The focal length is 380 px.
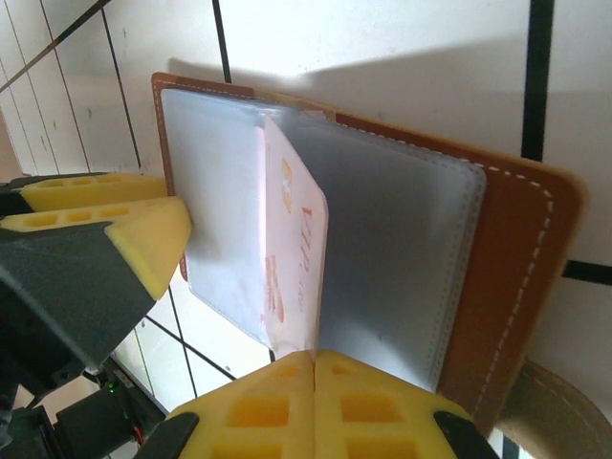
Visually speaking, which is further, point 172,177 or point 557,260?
point 172,177

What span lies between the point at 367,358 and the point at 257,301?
0.164 feet

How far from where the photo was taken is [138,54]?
0.178 m

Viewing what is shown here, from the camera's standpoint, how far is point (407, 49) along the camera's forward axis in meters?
0.086

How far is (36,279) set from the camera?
0.120 metres

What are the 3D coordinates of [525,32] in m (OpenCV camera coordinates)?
(0.041, -0.037, 0.070)

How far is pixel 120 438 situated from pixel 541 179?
43.6cm

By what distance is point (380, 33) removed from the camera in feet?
0.295

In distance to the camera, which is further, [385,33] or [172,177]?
[172,177]

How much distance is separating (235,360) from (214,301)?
4.9 cm

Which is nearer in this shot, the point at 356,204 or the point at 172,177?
the point at 356,204

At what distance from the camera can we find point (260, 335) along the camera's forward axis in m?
0.147

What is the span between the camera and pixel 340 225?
0.104m

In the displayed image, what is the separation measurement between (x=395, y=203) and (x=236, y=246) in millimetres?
72

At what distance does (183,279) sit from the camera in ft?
0.721

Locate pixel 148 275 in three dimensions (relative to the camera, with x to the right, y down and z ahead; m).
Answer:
(-0.058, 0.016, 0.140)

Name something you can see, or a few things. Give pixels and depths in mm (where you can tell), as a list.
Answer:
- clear plastic pocket (402,220)
- flat brown leather card holder (516,268): 75 mm

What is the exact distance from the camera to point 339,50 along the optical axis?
0.325 feet
